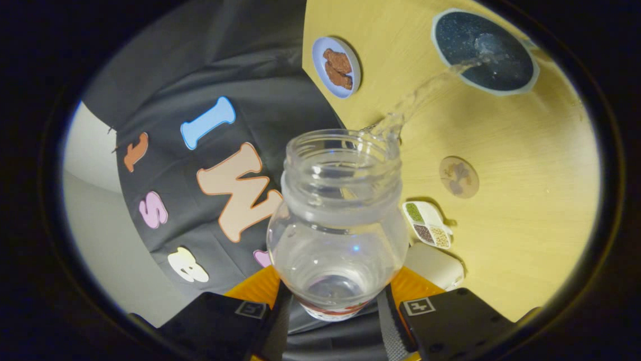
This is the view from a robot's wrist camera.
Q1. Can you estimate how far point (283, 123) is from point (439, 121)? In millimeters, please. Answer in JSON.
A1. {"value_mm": 595}

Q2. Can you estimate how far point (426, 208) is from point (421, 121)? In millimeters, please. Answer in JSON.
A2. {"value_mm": 234}

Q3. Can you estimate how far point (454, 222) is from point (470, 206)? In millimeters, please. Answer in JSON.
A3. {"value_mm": 92}

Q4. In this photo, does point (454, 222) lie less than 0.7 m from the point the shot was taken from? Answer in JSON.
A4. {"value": true}

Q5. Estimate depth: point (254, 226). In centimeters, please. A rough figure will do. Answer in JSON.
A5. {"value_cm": 70}

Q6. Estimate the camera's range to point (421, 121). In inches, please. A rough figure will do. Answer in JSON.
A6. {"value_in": 12}

